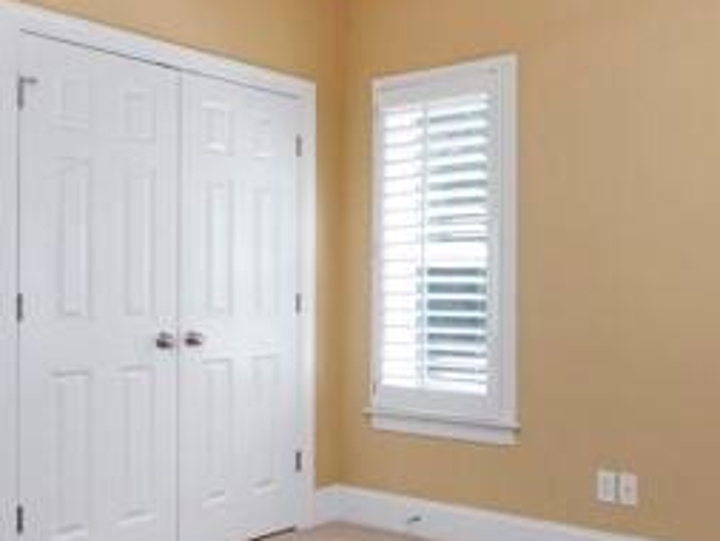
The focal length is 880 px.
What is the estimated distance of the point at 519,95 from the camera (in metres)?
3.97

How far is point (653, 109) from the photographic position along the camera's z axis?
11.5 ft

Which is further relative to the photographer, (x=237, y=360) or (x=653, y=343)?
(x=237, y=360)

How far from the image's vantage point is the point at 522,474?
12.7 feet

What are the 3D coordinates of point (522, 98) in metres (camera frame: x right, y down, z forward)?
(0.74, -0.77, 3.96)

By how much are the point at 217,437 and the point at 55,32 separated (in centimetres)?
178

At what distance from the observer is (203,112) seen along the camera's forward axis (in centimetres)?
420

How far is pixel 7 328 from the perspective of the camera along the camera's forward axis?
3.54 meters

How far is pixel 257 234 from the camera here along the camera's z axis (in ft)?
14.4

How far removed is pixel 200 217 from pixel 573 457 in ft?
6.46

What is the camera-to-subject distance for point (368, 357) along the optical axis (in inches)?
181

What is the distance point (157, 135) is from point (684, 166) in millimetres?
2209

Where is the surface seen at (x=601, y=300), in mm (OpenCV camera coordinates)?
(1030, 124, 3621)

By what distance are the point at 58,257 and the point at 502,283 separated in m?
1.81

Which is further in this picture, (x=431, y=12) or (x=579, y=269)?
(x=431, y=12)

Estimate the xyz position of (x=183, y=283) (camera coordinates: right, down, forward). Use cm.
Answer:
(-74, 7, 409)

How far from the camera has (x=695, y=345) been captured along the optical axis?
3.29 m

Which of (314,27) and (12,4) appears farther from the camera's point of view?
(314,27)

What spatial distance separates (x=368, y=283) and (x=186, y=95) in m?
1.23

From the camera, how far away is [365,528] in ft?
14.6

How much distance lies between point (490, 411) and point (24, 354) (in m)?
1.90
